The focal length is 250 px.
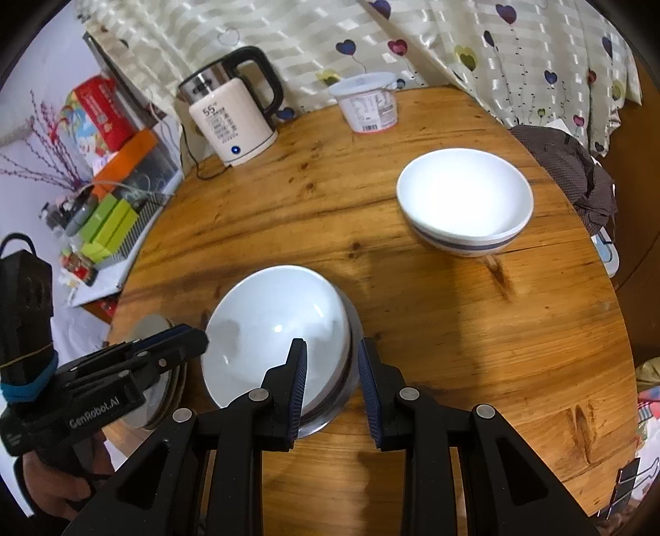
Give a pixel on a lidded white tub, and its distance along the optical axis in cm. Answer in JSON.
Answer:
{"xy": [367, 107], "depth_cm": 32.3}

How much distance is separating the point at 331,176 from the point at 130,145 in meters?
0.665

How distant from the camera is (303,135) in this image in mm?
457

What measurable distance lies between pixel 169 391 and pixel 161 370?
0.116 metres

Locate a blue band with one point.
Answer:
(466,245)

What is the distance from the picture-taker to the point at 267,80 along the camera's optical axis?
386 mm

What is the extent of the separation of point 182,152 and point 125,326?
1.638 ft

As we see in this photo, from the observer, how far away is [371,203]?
10.85 inches

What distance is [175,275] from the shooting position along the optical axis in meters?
0.350

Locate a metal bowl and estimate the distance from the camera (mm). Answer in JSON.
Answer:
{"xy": [326, 417], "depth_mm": 132}

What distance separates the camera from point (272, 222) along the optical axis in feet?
1.054

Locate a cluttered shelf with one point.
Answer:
[107,215]

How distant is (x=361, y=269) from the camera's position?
233 millimetres

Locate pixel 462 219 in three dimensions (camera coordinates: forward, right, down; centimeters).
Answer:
(19.6, 11.7, -5.2)

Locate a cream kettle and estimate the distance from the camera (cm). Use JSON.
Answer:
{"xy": [231, 120], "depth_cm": 40.4}

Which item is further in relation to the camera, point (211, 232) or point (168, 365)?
point (211, 232)

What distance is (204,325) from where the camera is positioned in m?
0.268

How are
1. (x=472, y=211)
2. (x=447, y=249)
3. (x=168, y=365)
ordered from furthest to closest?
(x=472, y=211), (x=447, y=249), (x=168, y=365)

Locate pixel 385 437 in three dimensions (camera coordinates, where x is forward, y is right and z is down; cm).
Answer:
(6.5, 1.7, 4.8)

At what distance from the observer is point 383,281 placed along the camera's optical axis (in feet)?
0.715

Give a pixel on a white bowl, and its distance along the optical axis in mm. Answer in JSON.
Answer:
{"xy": [276, 330], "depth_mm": 186}

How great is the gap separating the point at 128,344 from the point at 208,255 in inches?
8.32
